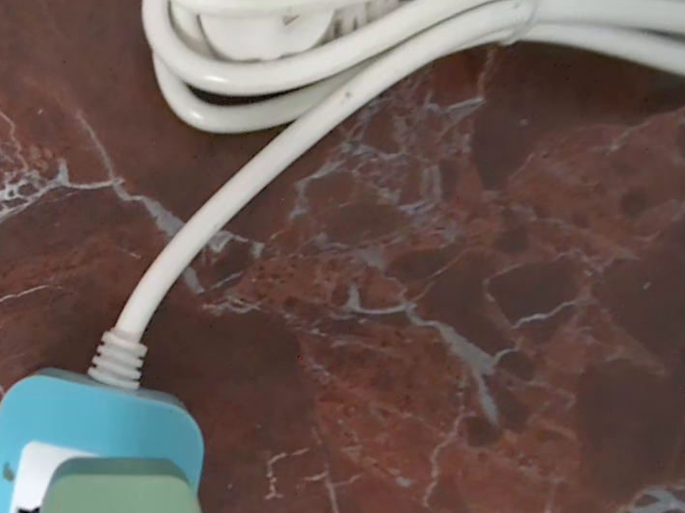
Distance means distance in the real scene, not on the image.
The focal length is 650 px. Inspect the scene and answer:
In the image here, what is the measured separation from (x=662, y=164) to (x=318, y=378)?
0.387 feet

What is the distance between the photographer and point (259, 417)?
0.184m

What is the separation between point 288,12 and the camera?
0.164 m

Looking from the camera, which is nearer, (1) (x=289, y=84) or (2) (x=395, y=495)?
(1) (x=289, y=84)

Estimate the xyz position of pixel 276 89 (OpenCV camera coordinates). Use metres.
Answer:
(-0.018, -0.040, 0.173)

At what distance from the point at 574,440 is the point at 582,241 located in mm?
53

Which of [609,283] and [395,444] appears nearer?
[395,444]

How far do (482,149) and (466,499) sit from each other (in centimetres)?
9.3

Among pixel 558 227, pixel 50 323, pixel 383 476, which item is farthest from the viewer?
pixel 558 227

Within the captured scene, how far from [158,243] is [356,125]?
0.067 metres

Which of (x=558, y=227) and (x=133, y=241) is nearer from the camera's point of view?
(x=133, y=241)

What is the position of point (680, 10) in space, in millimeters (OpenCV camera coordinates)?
(80, -59, 207)

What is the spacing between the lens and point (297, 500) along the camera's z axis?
7.28 inches

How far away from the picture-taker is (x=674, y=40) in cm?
21.6

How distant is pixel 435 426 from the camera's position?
7.90 inches

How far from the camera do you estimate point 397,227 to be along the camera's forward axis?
204mm

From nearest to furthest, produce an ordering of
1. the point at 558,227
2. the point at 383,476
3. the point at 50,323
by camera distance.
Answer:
the point at 50,323, the point at 383,476, the point at 558,227

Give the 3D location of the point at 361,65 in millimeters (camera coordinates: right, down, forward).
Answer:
(3, -46, 182)

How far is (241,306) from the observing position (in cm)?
18.6

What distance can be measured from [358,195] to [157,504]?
0.121m

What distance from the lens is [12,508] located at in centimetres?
13.2

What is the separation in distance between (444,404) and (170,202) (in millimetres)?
93

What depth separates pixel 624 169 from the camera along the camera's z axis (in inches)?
9.02
